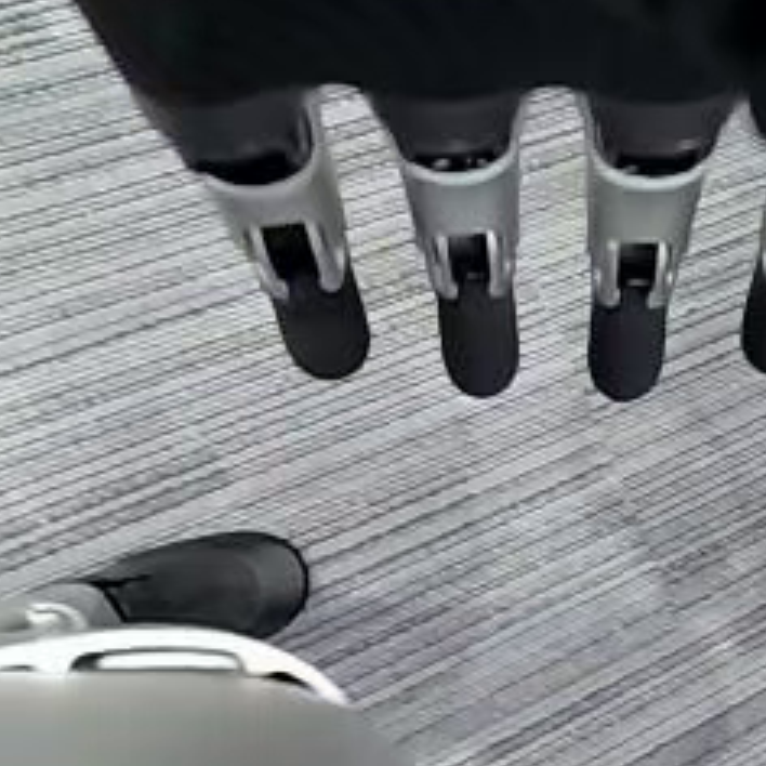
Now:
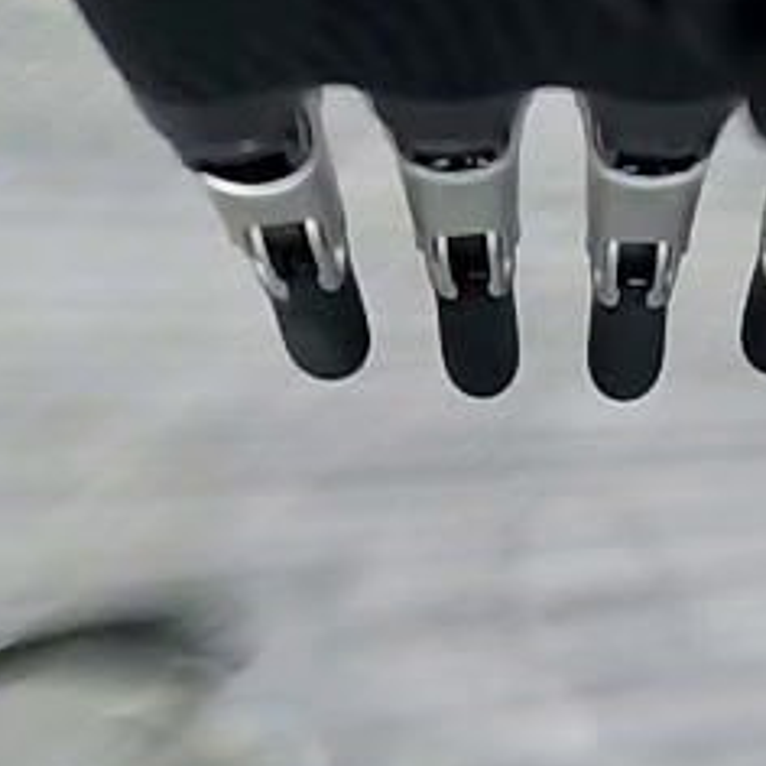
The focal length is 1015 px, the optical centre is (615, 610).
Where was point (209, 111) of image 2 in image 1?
on the gripper
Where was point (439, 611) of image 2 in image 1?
out of view
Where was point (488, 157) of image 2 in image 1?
on the gripper
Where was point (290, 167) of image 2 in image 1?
on the gripper
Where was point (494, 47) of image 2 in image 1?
on the gripper
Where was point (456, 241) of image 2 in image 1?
on the gripper
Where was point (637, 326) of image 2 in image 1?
on the gripper
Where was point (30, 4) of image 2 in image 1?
out of view
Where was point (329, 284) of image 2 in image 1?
on the gripper
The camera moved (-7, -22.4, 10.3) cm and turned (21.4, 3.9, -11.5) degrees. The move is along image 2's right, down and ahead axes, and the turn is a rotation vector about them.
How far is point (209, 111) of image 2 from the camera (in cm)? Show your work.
Match in image 1: it moves with the camera, so can't triangulate
Depth by eye ≈ 9.3 cm
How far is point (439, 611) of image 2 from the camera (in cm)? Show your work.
Match in image 1: out of view, so can't triangulate
Depth by eye ≈ 61.1 cm
